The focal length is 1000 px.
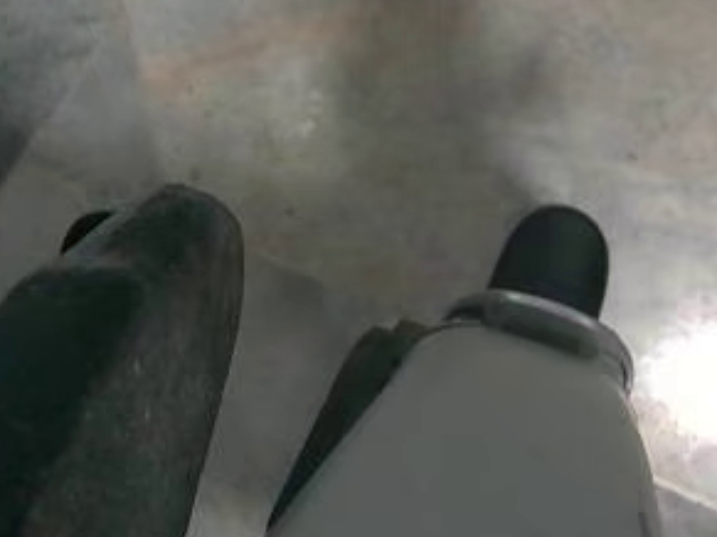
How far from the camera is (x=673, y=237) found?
0.605 metres

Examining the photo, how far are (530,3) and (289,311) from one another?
0.250m

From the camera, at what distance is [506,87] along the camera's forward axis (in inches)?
24.52

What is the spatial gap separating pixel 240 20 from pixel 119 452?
2.028 ft

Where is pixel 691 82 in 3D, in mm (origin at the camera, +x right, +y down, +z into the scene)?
(206, -114, 597)

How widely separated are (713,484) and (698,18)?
0.288 meters

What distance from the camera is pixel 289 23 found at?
2.148 ft

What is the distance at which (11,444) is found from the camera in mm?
65

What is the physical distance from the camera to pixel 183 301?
0.085m

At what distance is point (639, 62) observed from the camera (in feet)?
1.981

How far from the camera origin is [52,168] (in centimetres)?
67.3

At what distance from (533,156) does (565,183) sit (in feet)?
0.087

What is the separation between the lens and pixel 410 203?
2.099 feet

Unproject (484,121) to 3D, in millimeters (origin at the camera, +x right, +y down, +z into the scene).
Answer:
(80, -92, 627)

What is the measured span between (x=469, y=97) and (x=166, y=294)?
1.852 feet

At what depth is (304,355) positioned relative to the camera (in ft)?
2.153

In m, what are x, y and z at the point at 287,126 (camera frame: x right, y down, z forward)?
(-0.045, -0.092, 0.658)

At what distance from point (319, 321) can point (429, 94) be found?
0.161m
